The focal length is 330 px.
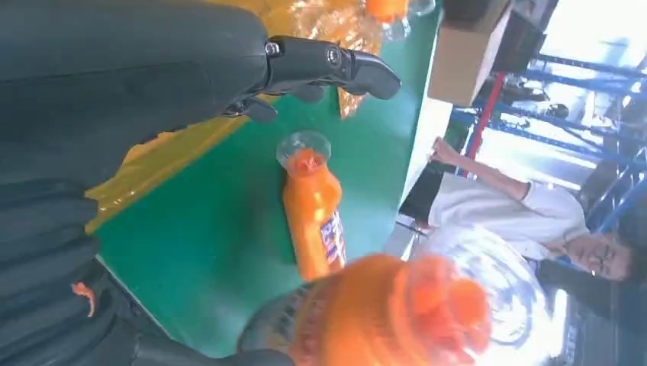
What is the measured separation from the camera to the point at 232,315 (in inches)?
17.28

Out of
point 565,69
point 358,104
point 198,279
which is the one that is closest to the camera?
point 198,279

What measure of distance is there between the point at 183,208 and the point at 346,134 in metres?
0.320

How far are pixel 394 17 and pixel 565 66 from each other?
2.538 meters

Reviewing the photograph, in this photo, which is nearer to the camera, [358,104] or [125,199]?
[125,199]

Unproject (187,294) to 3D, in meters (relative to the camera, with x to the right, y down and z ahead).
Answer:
(-0.148, 0.116, 0.342)

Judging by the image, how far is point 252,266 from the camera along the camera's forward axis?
43.9 centimetres

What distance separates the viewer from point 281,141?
1.295 feet

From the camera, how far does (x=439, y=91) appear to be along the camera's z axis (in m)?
0.878

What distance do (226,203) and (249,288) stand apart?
0.165m

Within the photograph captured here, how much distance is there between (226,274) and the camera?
39.1 centimetres

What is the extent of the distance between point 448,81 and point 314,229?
626mm

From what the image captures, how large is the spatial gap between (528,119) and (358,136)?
263.8 cm

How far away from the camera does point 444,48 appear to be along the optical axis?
79.6cm

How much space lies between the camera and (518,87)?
117.67 inches

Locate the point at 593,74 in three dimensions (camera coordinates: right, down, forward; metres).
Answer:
(1.858, -0.775, 2.267)

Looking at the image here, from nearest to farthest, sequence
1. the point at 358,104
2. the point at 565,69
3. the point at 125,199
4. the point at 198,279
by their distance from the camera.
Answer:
the point at 125,199, the point at 198,279, the point at 358,104, the point at 565,69

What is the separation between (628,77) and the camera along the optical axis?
2211mm

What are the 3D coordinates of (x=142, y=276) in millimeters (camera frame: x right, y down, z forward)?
(-160, 79, 280)

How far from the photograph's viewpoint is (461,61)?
79.6 cm

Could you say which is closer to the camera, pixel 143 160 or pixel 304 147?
pixel 143 160

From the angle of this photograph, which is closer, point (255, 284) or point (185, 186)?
point (185, 186)

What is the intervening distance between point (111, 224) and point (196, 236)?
9.3 cm
